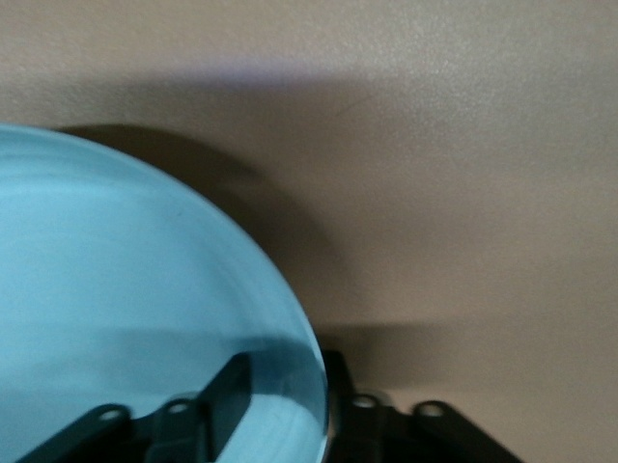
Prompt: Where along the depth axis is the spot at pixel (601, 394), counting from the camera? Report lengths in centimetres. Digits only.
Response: 15.4

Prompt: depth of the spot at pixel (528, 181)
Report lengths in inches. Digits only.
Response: 5.0

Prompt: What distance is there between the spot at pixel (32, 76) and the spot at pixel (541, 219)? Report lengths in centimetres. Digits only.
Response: 17.7

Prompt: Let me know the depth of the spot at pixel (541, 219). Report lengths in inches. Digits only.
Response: 5.1

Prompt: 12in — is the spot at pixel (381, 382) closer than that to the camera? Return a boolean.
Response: True

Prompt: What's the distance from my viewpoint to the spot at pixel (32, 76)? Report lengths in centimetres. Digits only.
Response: 11.9

